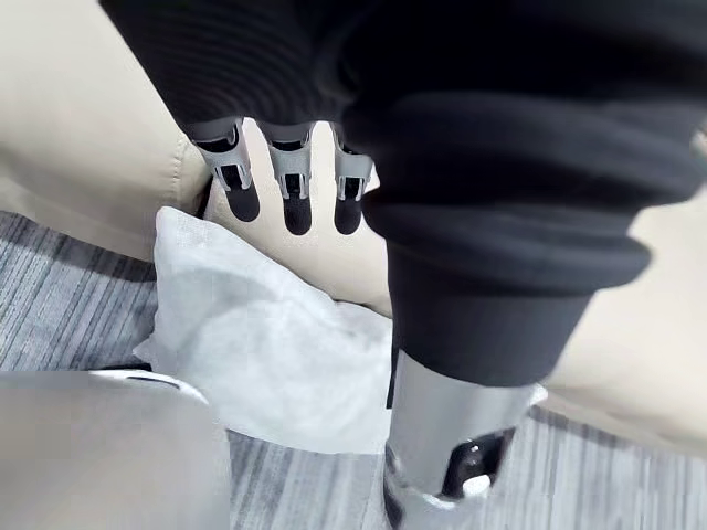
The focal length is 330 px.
Q1. Compute the norm of the vector from pixel (x=679, y=462) to pixel (x=462, y=351). Report lengths in m. Roughly is fine.
A1. 1.42 m.

Q2. Please estimate how far pixel (x=647, y=141) lies from pixel (x=227, y=98). Report lengths in m. Roughly is fine.
A2. 0.08 m.

Q3. Does pixel (x=343, y=272) appear deeper in the image than pixel (x=647, y=141)? Reply YES or NO.
A3. YES.

Q4. Depth reading at pixel (x=462, y=351)? Report lengths in m. Roughly is fine.
A4. 0.06 m.

Q5. What distance separates pixel (x=679, y=462) from the camera? Report lengths in m. Roughly is fine.
A5. 0.99 m.

Q6. Find the depth of pixel (x=227, y=98). Report lengths in m. Roughly is fine.
A6. 0.07 m.

Q7. Relative to pixel (x=521, y=361), how far back does pixel (x=82, y=447) sit? Report lengths in m. Roughly is fine.
A7. 0.05 m.

Q8. Kindly provide the distance between pixel (x=343, y=272) and pixel (x=82, y=447). Report lengths in m. Roughly is fine.
A8. 0.23 m.

